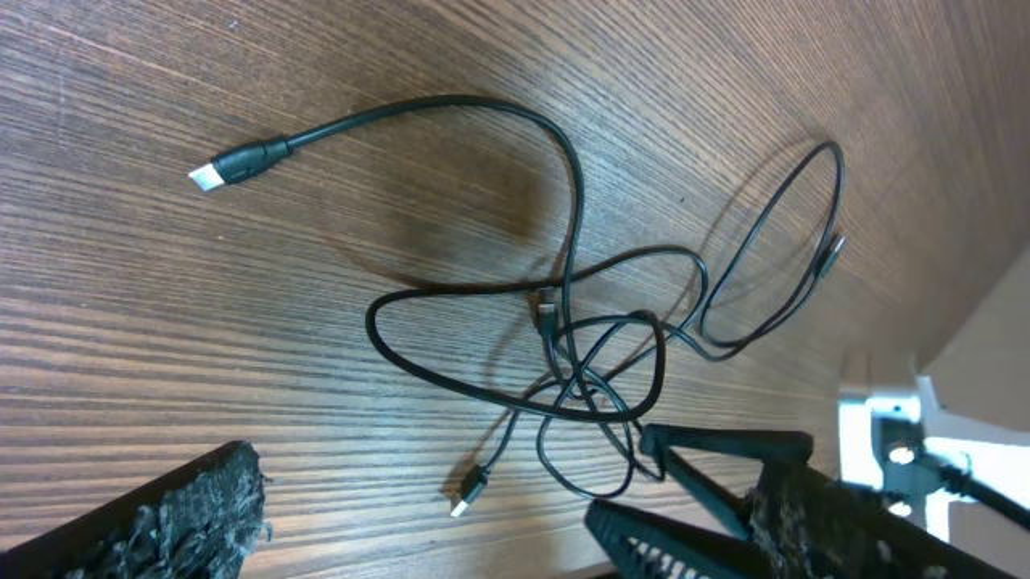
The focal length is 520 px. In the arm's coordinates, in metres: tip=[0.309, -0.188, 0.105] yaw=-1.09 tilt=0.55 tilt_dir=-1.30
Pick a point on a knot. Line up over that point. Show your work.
Knot: pixel (596, 362)
Going straight down, the gripper lands at: (337, 227)
Offset right in the image ≈ 0.130 m
Offset up in the image ≈ -0.119 m
Image right, in the arm's axes = (cos(yaw), sin(yaw)) = (cos(-1.09), sin(-1.09)) = (0.462, -0.887)
Image up, in the arm's axes = (-sin(yaw), cos(yaw)) = (0.887, 0.462)
Move = offset right · image right + offset up · image up = 0.130 · (0.462, -0.887) + (-0.119) · (0.887, 0.462) = (-0.045, -0.170) m
Goal = tip + move = (0.309, -0.188) + (-0.045, -0.170) = (0.264, -0.358) m
Distance to move = √((-0.045)² + (-0.170)²) = 0.176 m
Already lined up (within 0.02 m)? 0.176 ≥ 0.02, so no
